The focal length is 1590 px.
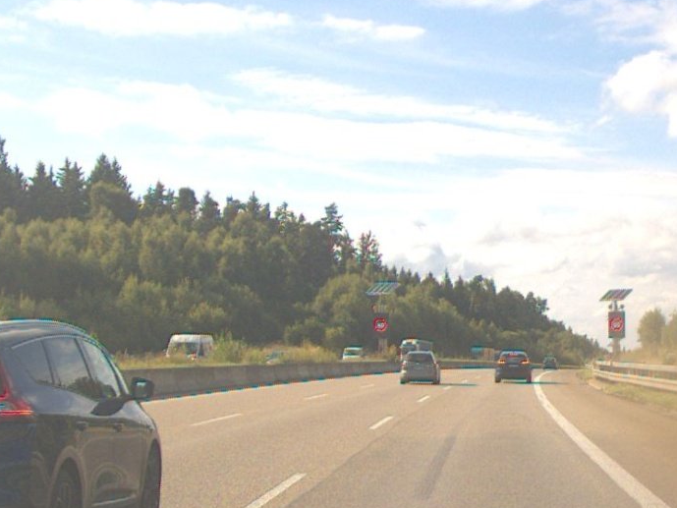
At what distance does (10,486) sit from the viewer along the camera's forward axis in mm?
9337

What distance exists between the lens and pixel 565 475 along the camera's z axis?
64.5ft

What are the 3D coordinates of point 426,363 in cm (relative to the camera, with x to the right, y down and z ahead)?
(415, 485, 7422)

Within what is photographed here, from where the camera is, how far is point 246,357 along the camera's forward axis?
73.1 m

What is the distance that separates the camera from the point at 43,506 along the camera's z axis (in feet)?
32.0

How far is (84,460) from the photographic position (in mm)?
10737

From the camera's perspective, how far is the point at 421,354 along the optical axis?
245ft

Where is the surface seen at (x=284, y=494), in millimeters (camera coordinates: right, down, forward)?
(-577, 2442, 16949)

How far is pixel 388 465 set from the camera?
70.3ft

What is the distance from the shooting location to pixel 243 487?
17.8m

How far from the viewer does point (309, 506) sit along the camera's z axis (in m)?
15.7
